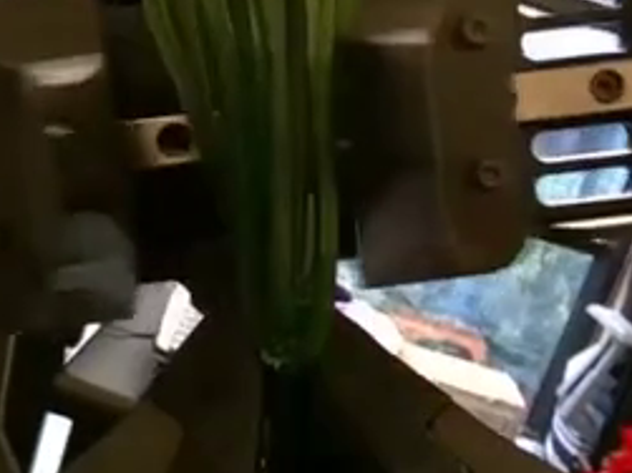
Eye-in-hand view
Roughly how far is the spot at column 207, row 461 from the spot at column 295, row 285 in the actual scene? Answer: 3.6 centimetres
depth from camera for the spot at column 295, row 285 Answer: 9.8 centimetres
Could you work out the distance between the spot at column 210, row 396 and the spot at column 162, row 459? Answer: 1.2 centimetres
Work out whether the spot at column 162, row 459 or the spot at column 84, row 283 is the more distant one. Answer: The spot at column 84, row 283
